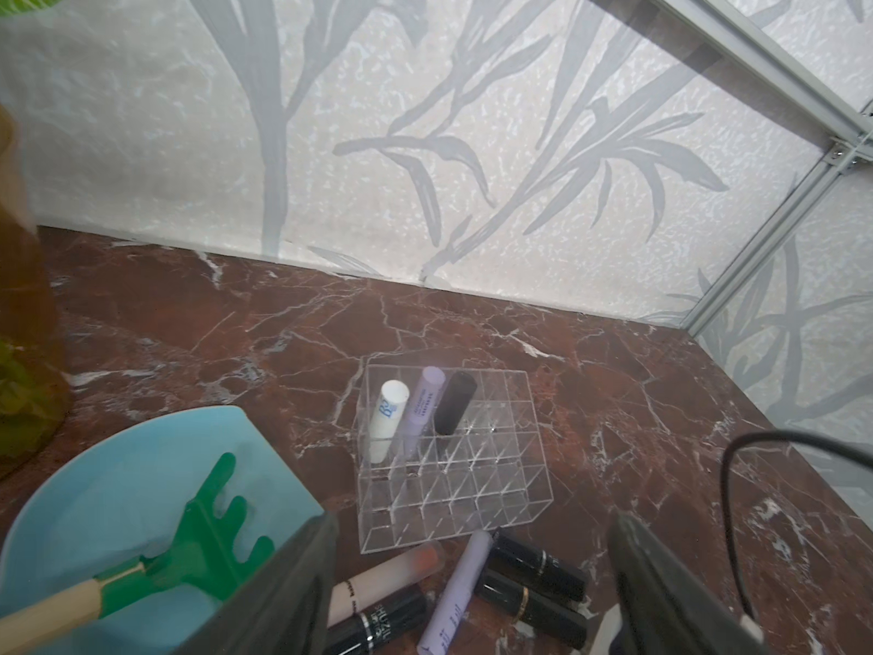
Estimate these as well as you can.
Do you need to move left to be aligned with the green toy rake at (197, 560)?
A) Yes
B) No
A)
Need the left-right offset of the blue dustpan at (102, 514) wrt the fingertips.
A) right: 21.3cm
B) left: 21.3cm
B)
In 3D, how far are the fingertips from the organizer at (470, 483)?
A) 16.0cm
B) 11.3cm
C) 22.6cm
C)
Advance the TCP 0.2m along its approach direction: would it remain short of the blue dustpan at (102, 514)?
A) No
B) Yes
A)
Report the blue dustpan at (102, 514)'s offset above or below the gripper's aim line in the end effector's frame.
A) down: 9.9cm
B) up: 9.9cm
A)
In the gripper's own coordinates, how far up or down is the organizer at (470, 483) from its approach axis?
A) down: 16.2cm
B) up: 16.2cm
A)
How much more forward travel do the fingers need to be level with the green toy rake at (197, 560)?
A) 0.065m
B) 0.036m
A)
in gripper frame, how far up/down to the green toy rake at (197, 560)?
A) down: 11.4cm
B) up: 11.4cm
A)
